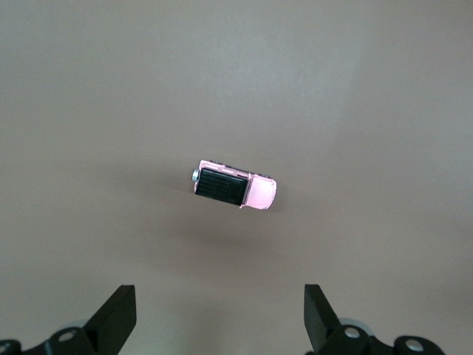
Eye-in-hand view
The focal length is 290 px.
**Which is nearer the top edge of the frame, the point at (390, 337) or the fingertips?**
The fingertips are nearer the top of the frame than the point at (390, 337).

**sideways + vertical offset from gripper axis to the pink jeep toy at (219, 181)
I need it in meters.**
Go 0.019 meters left and 0.038 meters up.

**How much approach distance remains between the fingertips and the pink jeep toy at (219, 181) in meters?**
About 0.266 meters.

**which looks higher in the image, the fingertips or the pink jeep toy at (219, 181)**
The pink jeep toy at (219, 181) is higher in the image.

